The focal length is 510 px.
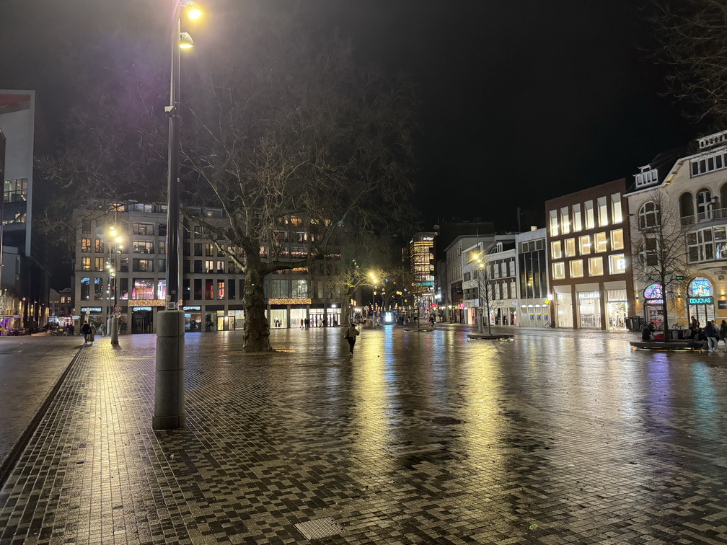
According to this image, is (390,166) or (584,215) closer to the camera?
(390,166)

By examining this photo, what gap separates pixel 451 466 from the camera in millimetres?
6147

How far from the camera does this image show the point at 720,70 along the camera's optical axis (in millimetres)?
10125

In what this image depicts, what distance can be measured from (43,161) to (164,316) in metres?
17.8

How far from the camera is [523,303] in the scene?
72.9 metres

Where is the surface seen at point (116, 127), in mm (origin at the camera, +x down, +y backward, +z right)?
(-6320, -22178, -10740)

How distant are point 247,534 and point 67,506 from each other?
205 cm

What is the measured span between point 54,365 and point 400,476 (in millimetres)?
18922

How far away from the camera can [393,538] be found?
4.19 m

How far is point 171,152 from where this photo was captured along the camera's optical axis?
946cm

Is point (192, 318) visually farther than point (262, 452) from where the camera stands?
Yes

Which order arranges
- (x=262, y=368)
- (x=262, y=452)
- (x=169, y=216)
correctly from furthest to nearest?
1. (x=262, y=368)
2. (x=169, y=216)
3. (x=262, y=452)

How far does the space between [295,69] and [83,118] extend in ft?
30.9

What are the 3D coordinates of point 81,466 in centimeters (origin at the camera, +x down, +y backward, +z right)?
(242, -639, -353)

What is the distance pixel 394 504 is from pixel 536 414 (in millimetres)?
5246

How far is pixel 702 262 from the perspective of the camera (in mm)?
44707

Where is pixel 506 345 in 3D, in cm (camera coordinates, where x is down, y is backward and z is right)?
(421, -2937, 825)

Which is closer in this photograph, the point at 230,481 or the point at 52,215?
the point at 230,481

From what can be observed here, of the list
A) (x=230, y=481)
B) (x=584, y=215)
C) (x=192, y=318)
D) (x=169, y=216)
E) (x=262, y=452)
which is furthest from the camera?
(x=192, y=318)

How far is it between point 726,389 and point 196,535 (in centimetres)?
1263

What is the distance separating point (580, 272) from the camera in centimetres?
6184

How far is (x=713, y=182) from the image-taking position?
45.3m

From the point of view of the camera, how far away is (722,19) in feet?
33.1
